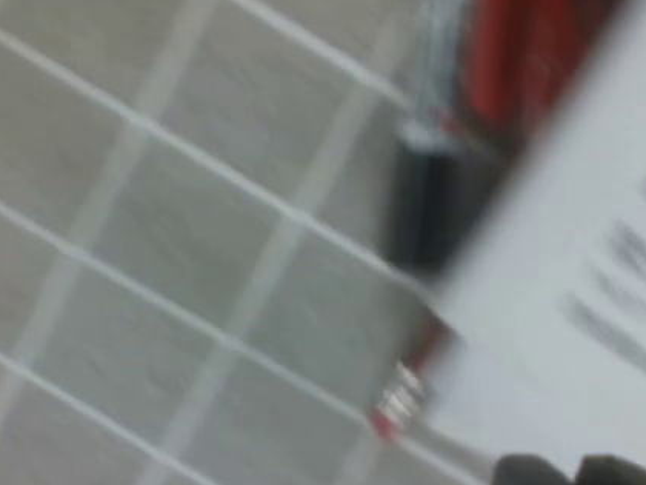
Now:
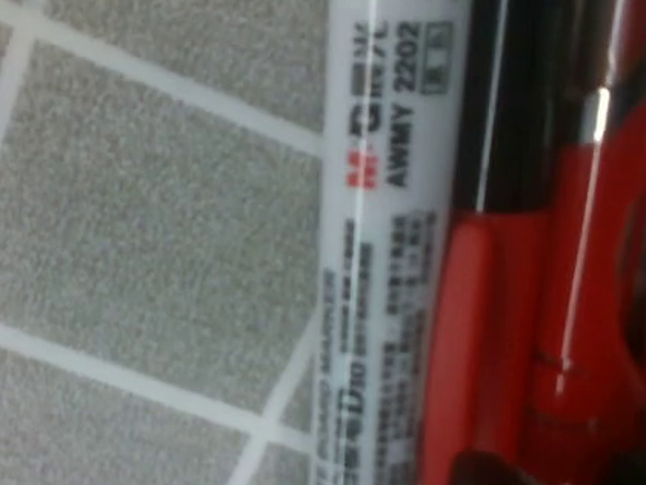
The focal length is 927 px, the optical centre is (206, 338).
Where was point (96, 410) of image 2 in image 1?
[295, 73]
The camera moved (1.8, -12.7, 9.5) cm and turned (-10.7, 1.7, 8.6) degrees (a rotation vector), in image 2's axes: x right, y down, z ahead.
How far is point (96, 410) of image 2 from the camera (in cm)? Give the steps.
In image 1: (295, 73)
Lens distortion: small
With the camera's turn undone = (295, 73) rotated by (10.7, -1.7, -8.6) degrees = (216, -135)
Shift in y = -135 - 410 = -545 px
Pixels from centre = -135 - 338 = -473 px
Depth = (focal length * move down - pixels from centre * move ahead) / shift = (927 * (-12.7) - (-473) * 9.5) / (-545) = (-11772.9 - (-4493.5)) / (-545) = -7279.4 / (-545) = 13.4 cm
